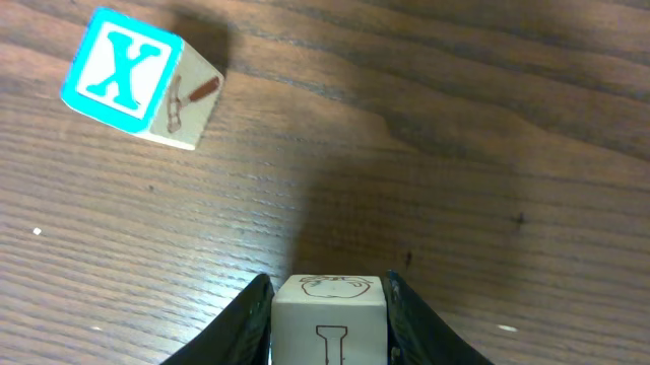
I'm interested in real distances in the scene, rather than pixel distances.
Going straight from the point at (443, 152) to the point at (47, 199) covers fifteen centimetres.
As far as I can tell, the point at (634, 21) is eleven centimetres from the camera.
The camera depth at the point at (457, 309) is eleven centimetres.
The point at (571, 155) has a depth from the camera of eleven centimetres.
Depth-wise, of the point at (576, 212) and the point at (50, 149), the nearer is the point at (576, 212).
The point at (47, 199) has a depth from the camera of thirteen centimetres.
